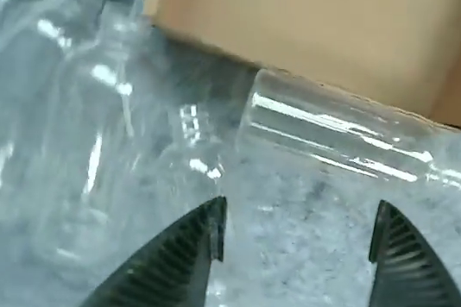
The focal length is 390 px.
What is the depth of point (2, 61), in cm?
19.6
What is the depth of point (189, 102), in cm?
20.0
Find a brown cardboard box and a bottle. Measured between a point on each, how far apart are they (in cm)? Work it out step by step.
Brown cardboard box: pixel (407, 21), depth ≈ 19.6 cm
Bottle: pixel (107, 107), depth ≈ 20.0 cm
Difference across the image ≈ 15.8 cm
Depth difference = 20.0 − 19.6 = 0.4 cm
Distance = √(difference across the image² + depth difference²) = √(15.8² + 0.4²) = 15.8 cm
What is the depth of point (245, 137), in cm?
20.3
